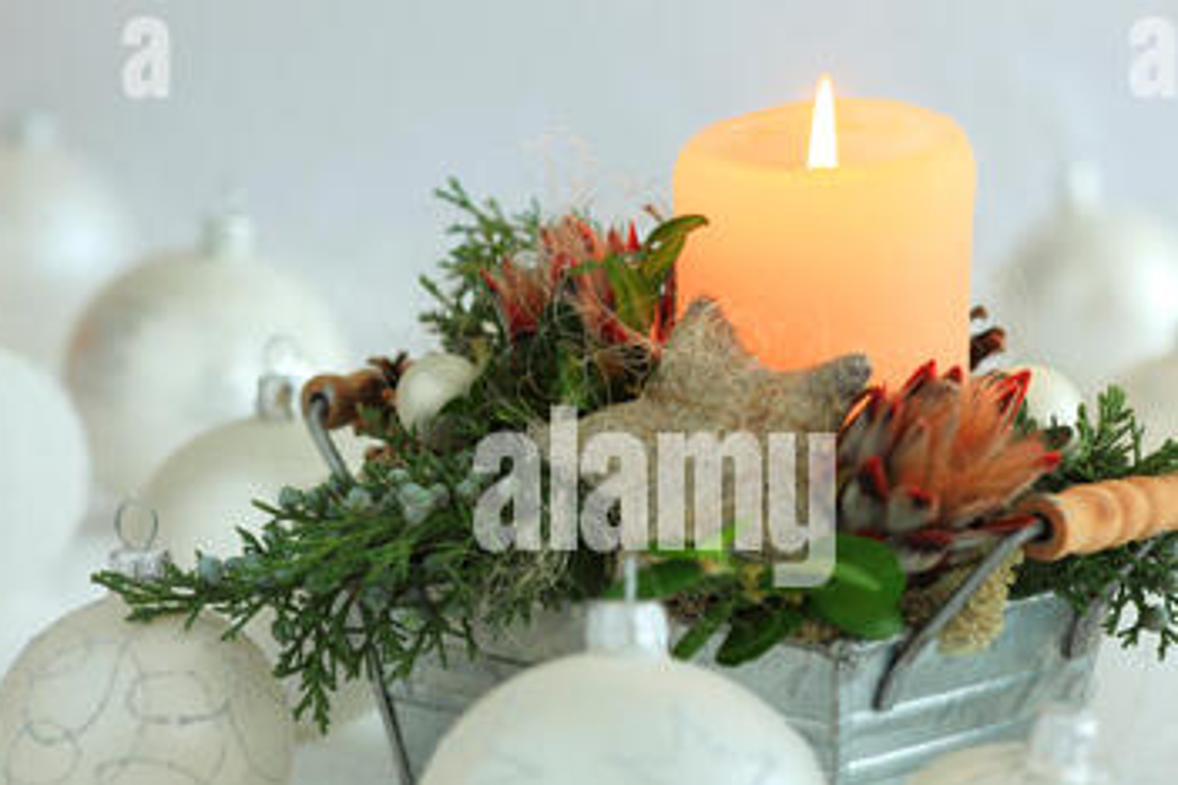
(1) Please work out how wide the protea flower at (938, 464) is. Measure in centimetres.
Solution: 4.9 cm
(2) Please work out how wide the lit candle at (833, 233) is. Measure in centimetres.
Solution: 6.7 cm
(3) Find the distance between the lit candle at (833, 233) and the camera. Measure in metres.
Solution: 0.778 m
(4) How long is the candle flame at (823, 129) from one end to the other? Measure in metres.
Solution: 0.021 m
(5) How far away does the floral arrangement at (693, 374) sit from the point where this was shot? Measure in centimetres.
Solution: 76.6 cm
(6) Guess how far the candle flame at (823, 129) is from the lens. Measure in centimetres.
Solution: 79.3 cm
